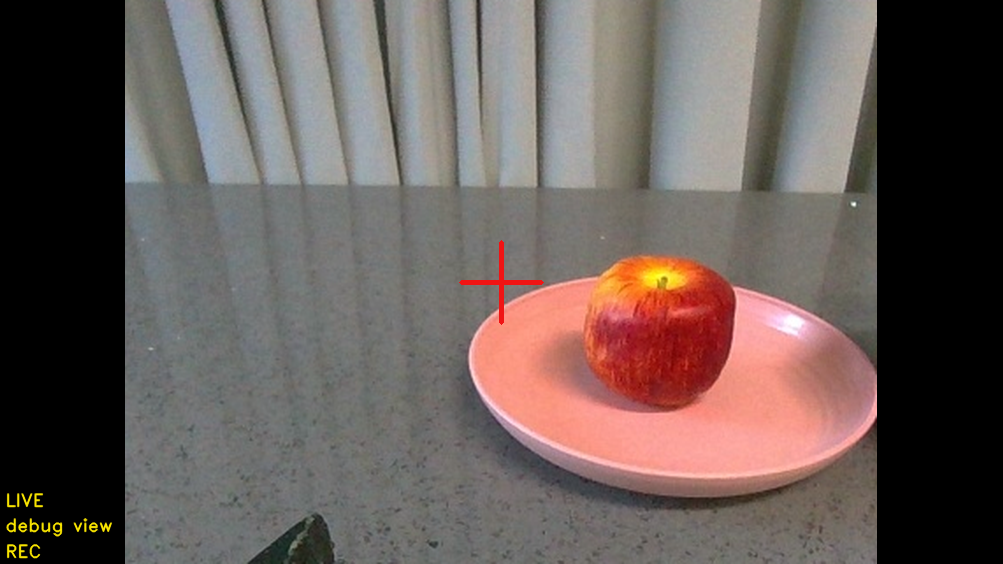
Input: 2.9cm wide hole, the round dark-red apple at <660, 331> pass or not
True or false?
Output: False
